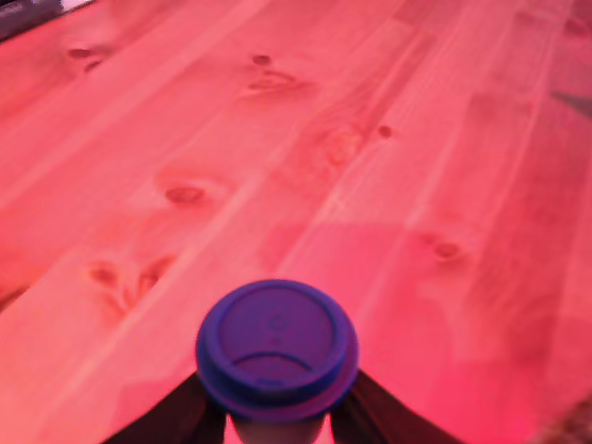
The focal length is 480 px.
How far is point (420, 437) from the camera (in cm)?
8.2
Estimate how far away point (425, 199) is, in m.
0.298
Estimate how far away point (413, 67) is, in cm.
38.2
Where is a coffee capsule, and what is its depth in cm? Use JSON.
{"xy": [276, 346], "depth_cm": 10.1}
